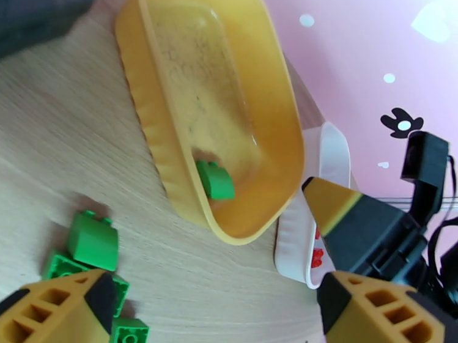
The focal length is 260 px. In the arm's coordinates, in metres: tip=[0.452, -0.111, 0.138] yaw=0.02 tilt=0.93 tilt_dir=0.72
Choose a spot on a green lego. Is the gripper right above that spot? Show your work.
Green lego: at (92, 244)
Going straight down, the gripper lands at: (112, 240)
Gap right in the picture ~ -0.016 m
Gap up in the picture ~ -0.002 m
Picture right, in the arm's axes = (cos(yaw), sin(yaw)) = (cos(0.02), sin(0.02)) = (1.000, 0.020)
Picture up, in the arm's axes = (-sin(yaw), cos(yaw)) = (-0.020, 1.000)
Move = gap right * picture right + gap up * picture up = -0.016 * (1.000, 0.020) + (-0.002) * (-0.020, 1.000) = (-0.016, -0.002) m
Goal = tip + move = (0.452, -0.111) + (-0.016, -0.002) = (0.436, -0.113) m
Distance to move = sqrt((-0.016)**2 + (-0.002)**2) = 0.016 m
Lined up (within 0.02 m)? 0.016 < 0.02, so yes
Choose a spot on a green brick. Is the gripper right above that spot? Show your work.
Green brick: at (59, 265)
Going straight down, the gripper lands at: (112, 240)
Gap right in the picture ~ -0.039 m
Gap up in the picture ~ -0.017 m
Picture right, in the arm's axes = (cos(yaw), sin(yaw)) = (cos(0.02), sin(0.02)) = (1.000, 0.020)
Picture up, in the arm's axes = (-sin(yaw), cos(yaw)) = (-0.020, 1.000)
Move = gap right * picture right + gap up * picture up = -0.039 * (1.000, 0.020) + (-0.017) * (-0.020, 1.000) = (-0.039, -0.018) m
Goal = tip + move = (0.452, -0.111) + (-0.039, -0.018) = (0.413, -0.129) m
Distance to move = sqrt((-0.039)**2 + (-0.018)**2) = 0.043 m
Lined up (within 0.02 m)? 0.043 >= 0.02, so no
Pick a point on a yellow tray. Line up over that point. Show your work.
Yellow tray: at (207, 73)
Going straight down, the gripper lands at: (112, 240)
Gap right in the picture ~ 0.107 m
Gap up in the picture ~ 0.153 m
Picture right, in the arm's axes = (cos(yaw), sin(yaw)) = (cos(0.02), sin(0.02)) = (1.000, 0.020)
Picture up, in the arm's axes = (-sin(yaw), cos(yaw)) = (-0.020, 1.000)
Move = gap right * picture right + gap up * picture up = 0.107 * (1.000, 0.020) + 0.153 * (-0.020, 1.000) = (0.104, 0.155) m
Goal = tip + move = (0.452, -0.111) + (0.104, 0.155) = (0.556, 0.044) m
Distance to move = sqrt(0.104**2 + 0.155**2) = 0.187 m
Lined up before moving (within 0.02 m)? 0.187 >= 0.02, so no
